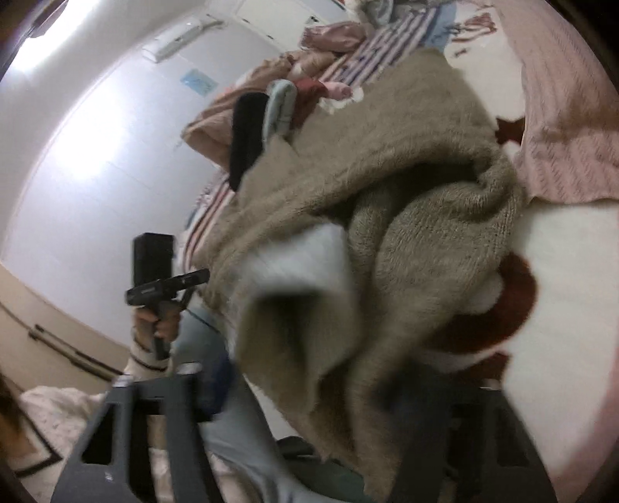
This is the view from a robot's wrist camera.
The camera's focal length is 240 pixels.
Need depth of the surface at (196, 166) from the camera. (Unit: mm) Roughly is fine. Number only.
2220
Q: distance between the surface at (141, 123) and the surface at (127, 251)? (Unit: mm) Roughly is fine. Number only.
1390
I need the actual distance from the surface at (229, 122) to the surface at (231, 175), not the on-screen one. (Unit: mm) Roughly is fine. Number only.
417
